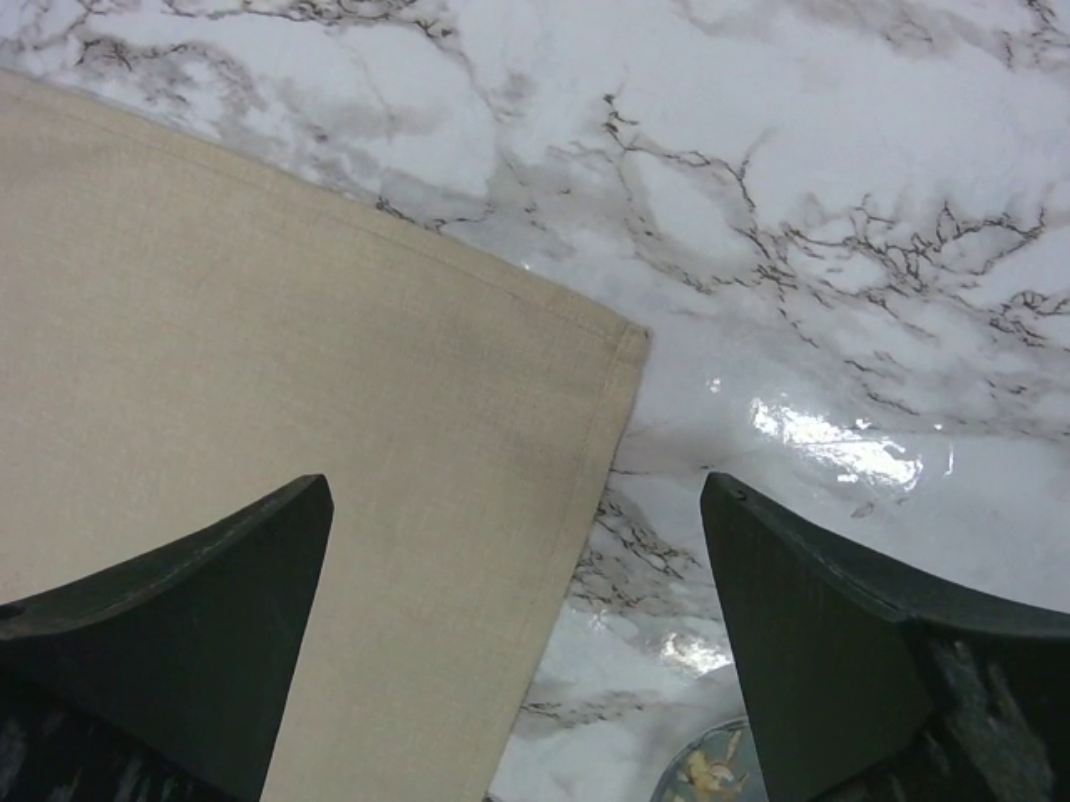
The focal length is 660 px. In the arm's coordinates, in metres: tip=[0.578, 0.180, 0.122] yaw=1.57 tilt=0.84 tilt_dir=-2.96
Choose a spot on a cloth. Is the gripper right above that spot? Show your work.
Cloth: pixel (224, 329)
Spot straight below the gripper: (575, 445)
Offset right in the image ≈ -0.144 m
Offset up in the image ≈ 0.046 m
Image right, in the arm's axes = (cos(yaw), sin(yaw)) = (cos(1.57), sin(1.57)) = (0.001, 1.000)
Image up, in the arm's axes = (-sin(yaw), cos(yaw)) = (-1.000, 0.001)
Move = offset right × image right + offset up × image up = -0.144 × (0.001, 1.000) + 0.046 × (-1.000, 0.001) = (-0.046, -0.144) m
Goal = tip + move = (0.578, 0.180) + (-0.046, -0.144) = (0.532, 0.036) m
Distance to move = √((-0.046)² + (-0.144)²) = 0.151 m
Lined up (within 0.02 m)? 0.151 ≥ 0.02, so no
